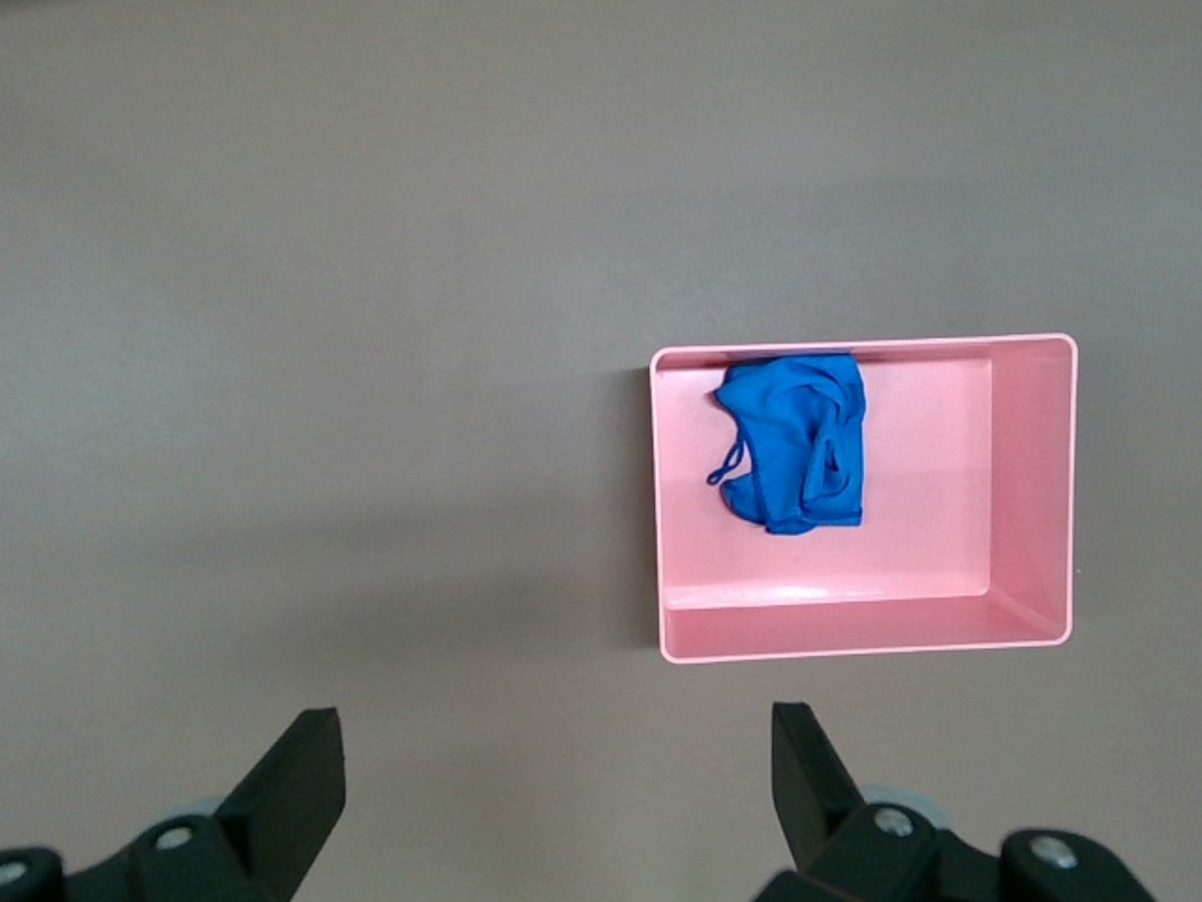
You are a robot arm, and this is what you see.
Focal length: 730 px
If I push the bright blue cloth wad from its right side, will it move away from the centre or toward the centre of the photo? toward the centre
Is the bright blue cloth wad closer to the image's right edge than to its left edge? yes
